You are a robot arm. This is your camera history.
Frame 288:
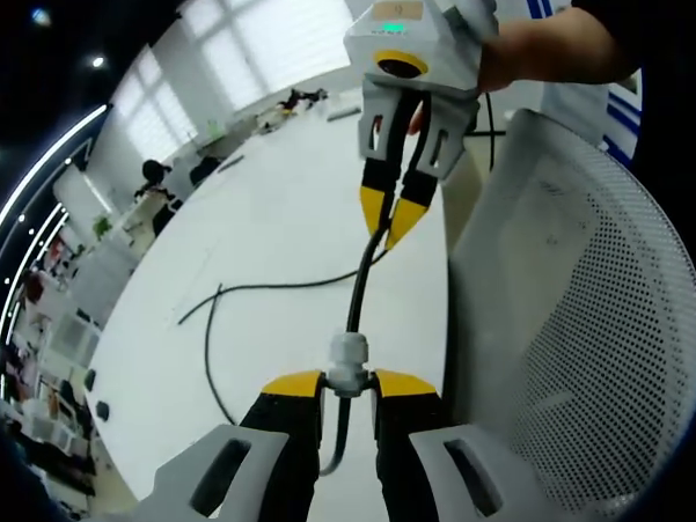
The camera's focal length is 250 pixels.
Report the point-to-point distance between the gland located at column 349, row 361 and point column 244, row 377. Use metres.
0.286 meters
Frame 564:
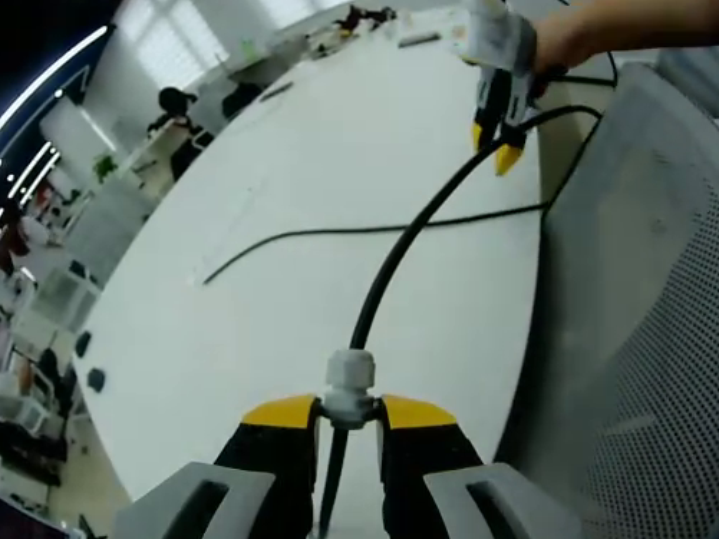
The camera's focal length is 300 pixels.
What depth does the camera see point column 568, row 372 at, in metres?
0.219 meters
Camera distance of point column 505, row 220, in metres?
0.354 meters
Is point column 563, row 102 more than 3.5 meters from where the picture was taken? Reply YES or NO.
NO
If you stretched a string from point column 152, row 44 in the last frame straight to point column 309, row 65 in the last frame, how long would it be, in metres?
2.731 meters
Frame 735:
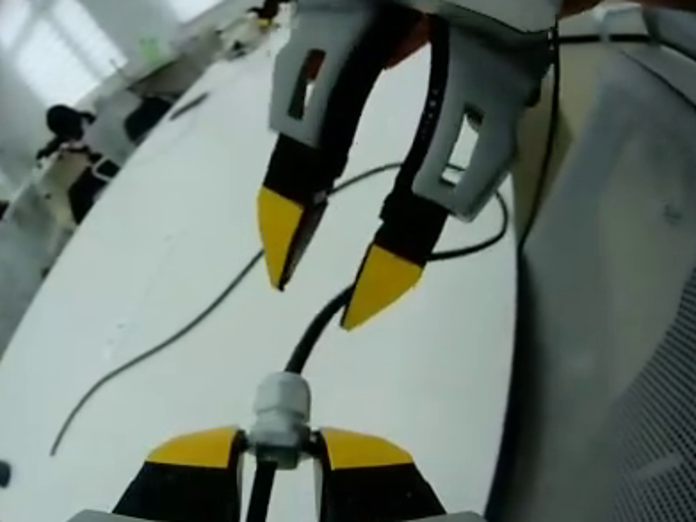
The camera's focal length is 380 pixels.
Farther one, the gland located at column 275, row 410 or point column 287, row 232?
point column 287, row 232
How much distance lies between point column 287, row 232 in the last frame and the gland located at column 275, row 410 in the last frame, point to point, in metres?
0.064 meters
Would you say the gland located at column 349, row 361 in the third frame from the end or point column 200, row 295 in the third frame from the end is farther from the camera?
point column 200, row 295 in the third frame from the end
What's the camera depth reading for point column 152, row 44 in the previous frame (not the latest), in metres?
2.111 meters
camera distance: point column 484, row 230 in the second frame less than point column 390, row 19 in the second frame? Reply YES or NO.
YES
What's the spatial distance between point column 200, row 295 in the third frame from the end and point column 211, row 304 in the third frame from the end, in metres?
0.061 meters
